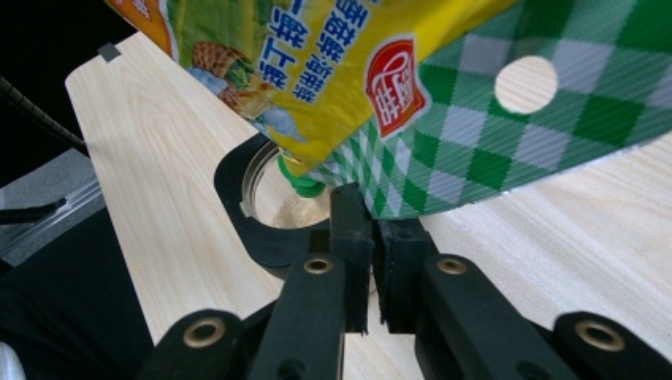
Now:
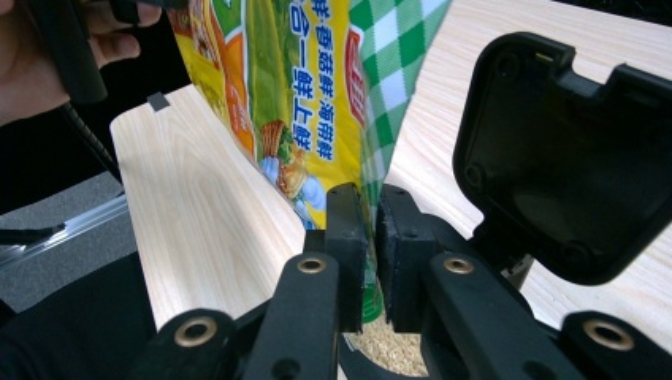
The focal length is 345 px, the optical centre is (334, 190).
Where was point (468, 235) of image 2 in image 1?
hidden
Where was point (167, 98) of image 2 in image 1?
[117, 48]
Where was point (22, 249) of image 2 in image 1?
[32, 225]
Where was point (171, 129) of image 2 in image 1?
[124, 77]
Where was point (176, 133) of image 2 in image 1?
[129, 80]
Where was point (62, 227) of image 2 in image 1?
[63, 201]
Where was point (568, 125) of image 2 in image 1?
out of view
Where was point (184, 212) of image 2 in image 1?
[140, 152]
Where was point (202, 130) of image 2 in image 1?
[153, 74]
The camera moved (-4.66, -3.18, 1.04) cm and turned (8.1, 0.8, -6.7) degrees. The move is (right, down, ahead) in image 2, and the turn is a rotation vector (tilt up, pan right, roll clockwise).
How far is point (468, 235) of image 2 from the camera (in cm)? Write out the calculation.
Same point in image 1: hidden, so can't triangulate
Estimated depth ≈ 24.6 cm
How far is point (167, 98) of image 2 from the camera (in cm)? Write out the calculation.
Same point in image 1: (117, 48)
Lens distortion: small
With the camera's turn undone = (117, 48) rotated by (-8.1, -0.8, 6.7) degrees = (136, 78)
Parallax in x = 136 − 167 = -31 px
Pixels from centre = 136 − 334 = -198 px
Depth = (focal length × move right − pixels from centre × move ahead) / parallax = (345 × (-4.66) − (-198) × 1.04) / (-31) = (-1607.7 − (-205.92)) / (-31) = -1401.78 / (-31) = 45.2 cm
